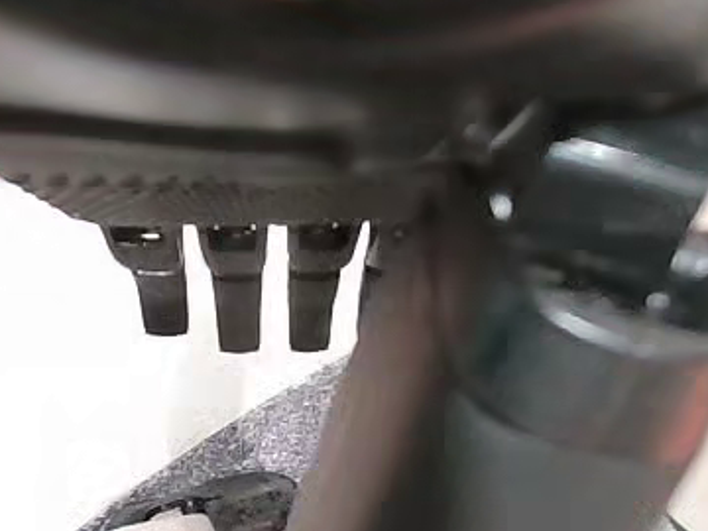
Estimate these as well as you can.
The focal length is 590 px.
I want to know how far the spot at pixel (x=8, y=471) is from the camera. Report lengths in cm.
57.5 centimetres from the camera.

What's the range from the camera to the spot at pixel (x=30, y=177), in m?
About 0.066 metres.

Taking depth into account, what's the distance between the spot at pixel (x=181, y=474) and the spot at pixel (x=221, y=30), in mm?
Somewhere around 633 millimetres.

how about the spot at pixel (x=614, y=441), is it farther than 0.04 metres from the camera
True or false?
True.

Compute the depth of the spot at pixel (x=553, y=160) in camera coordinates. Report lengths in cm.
Its depth is about 6.2 centimetres.

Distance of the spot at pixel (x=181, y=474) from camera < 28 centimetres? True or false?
False.

